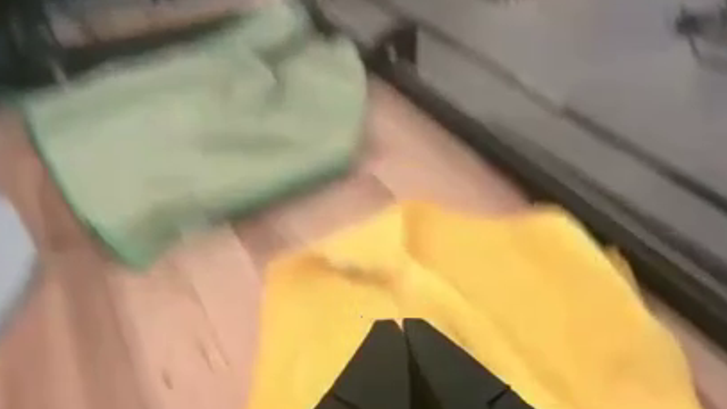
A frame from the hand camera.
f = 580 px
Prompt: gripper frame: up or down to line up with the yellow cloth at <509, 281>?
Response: down

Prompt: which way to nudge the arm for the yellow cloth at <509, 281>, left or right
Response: right

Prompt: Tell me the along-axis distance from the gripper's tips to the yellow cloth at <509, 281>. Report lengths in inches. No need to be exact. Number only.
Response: 11

